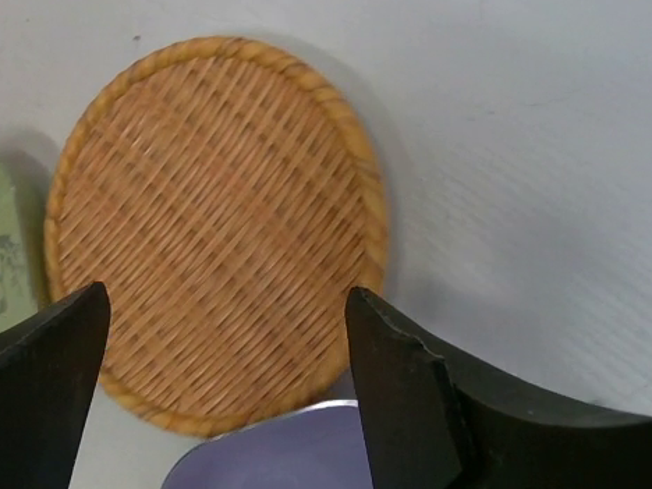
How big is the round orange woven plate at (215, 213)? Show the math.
Physical size: about 17.0 cm
Edge pixels: (155, 51), (278, 413)
Size in the image = sqrt((278 - 155)^2 + (413 - 51)^2) = 382 px
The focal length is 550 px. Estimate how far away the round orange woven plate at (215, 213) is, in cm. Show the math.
Depth = focal length * physical size / size in the image = 550 * 17.0 / 382 = 24.5 cm
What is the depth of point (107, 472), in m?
0.290
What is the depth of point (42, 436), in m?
0.102
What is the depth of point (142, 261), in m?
0.264
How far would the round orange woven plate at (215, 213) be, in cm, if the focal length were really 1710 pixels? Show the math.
Depth = focal length * physical size / size in the image = 1710 * 17.0 / 382 = 76.1 cm
